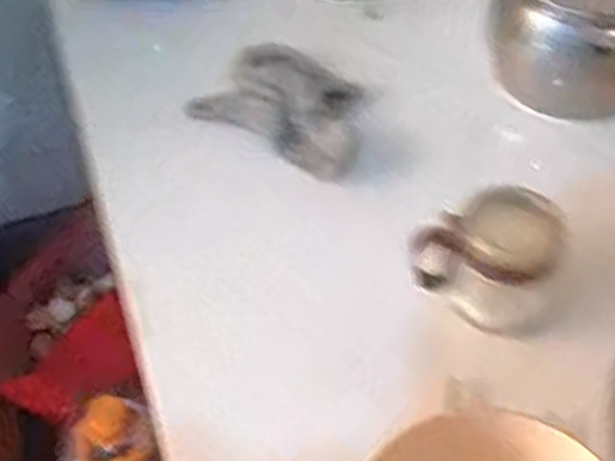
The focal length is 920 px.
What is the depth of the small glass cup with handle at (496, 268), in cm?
73.7
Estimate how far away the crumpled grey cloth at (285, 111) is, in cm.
91.6
